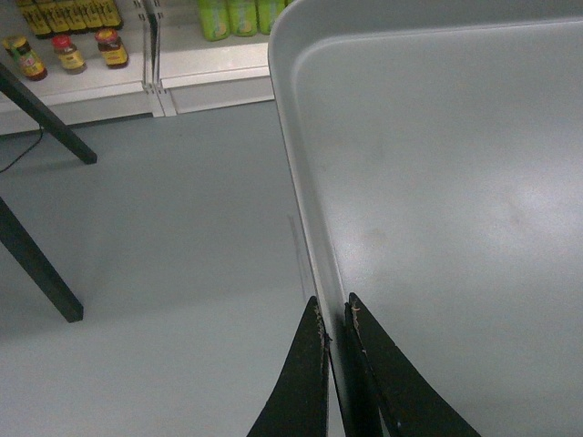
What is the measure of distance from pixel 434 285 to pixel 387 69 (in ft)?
0.281

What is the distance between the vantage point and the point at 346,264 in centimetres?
10.7

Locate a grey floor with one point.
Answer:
[164, 237]

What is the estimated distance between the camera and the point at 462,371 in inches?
3.82

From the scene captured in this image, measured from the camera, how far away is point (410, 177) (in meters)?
0.122

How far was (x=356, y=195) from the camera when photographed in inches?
4.64

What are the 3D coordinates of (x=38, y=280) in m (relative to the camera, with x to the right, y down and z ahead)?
(-0.598, 0.129, 0.847)

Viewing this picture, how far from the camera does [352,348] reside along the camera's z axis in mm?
86

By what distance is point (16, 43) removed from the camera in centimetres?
112.0

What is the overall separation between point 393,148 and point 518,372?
77mm

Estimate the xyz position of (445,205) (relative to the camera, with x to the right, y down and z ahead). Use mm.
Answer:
(48, -7, 118)

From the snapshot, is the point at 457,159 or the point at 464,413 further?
the point at 457,159

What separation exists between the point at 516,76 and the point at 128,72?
134.4 cm

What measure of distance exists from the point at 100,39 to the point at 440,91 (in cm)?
133.0

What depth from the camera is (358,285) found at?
0.104 metres

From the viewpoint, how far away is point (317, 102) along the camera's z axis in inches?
5.21

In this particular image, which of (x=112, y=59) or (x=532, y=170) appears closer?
(x=532, y=170)

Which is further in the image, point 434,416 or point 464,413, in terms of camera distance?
point 464,413
